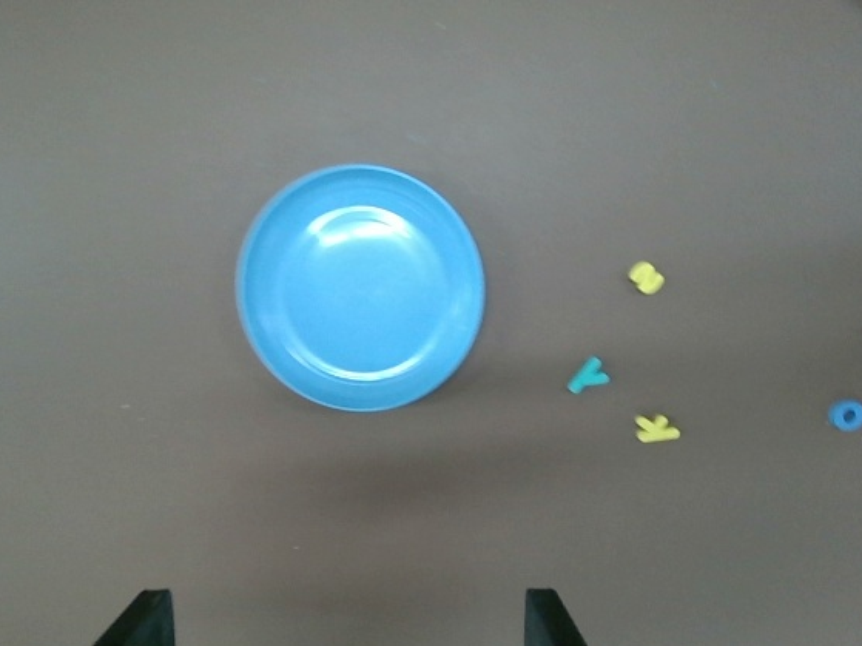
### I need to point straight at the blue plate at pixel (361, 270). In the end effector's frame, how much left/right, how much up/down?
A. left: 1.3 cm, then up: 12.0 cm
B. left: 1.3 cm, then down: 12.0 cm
A

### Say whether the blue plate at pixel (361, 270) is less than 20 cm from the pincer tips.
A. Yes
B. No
B

